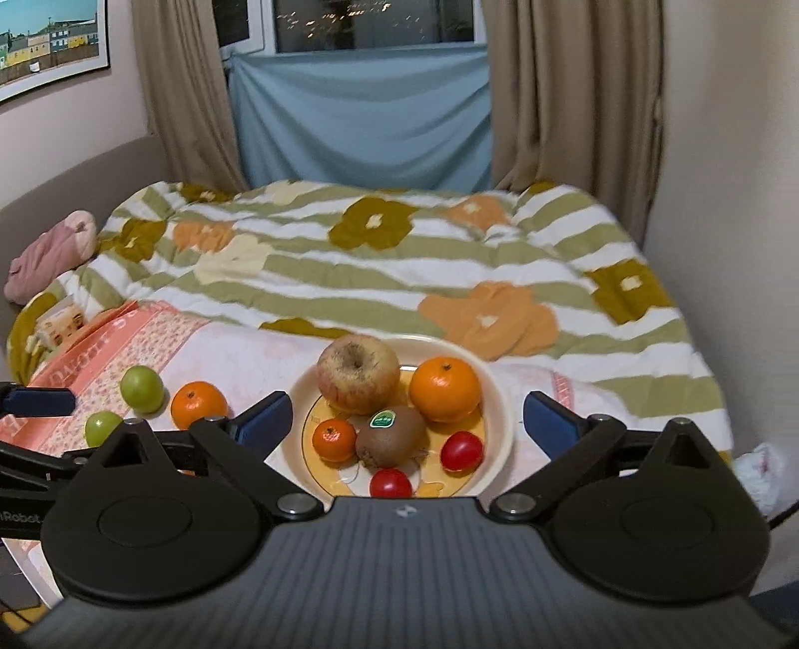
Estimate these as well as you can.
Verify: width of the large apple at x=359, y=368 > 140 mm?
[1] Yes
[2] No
2
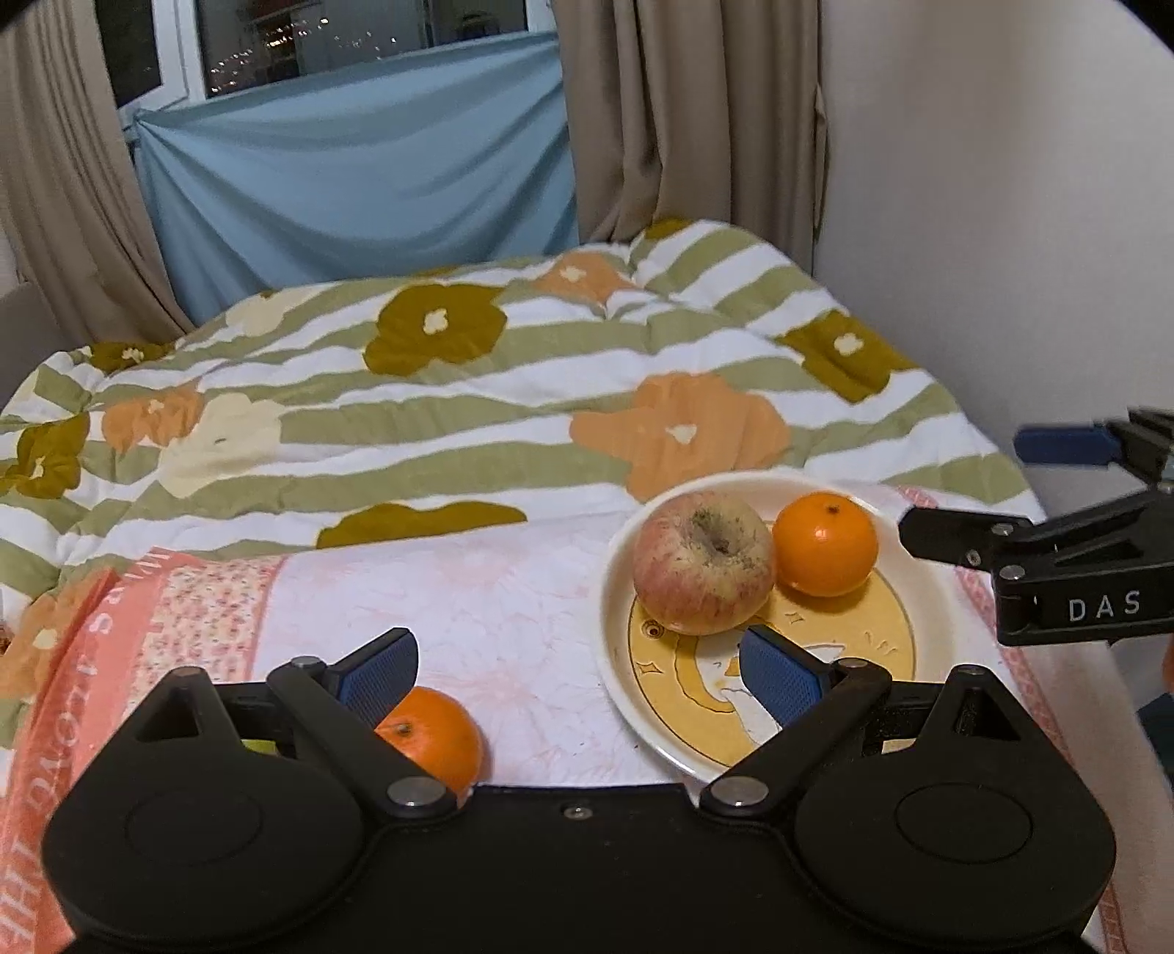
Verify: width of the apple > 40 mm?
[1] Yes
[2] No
1
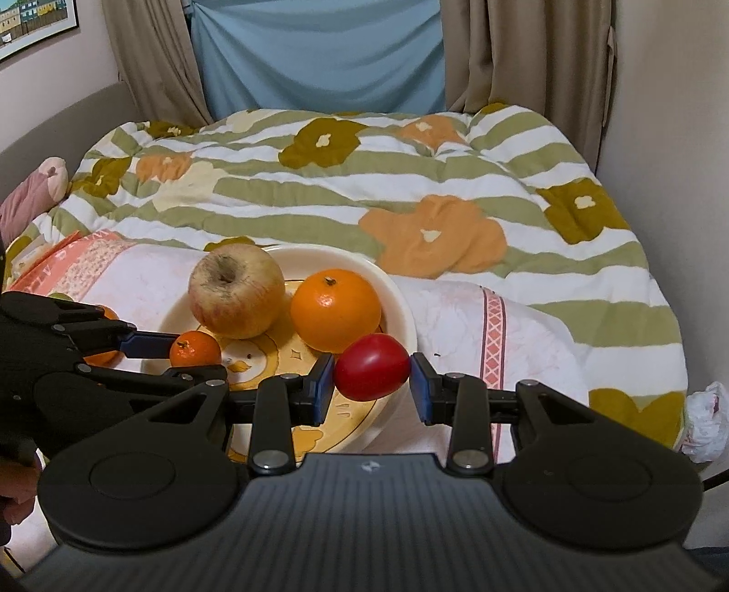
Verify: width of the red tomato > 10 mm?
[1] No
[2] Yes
2
